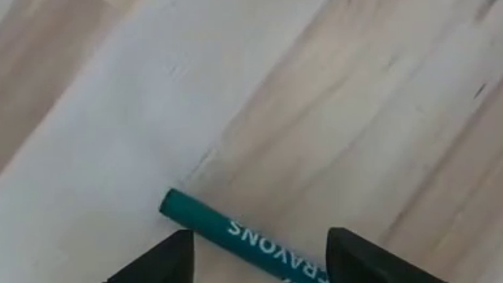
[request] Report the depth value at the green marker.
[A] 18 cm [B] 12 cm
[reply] B
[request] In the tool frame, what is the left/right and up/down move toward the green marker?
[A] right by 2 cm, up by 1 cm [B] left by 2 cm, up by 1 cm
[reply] B
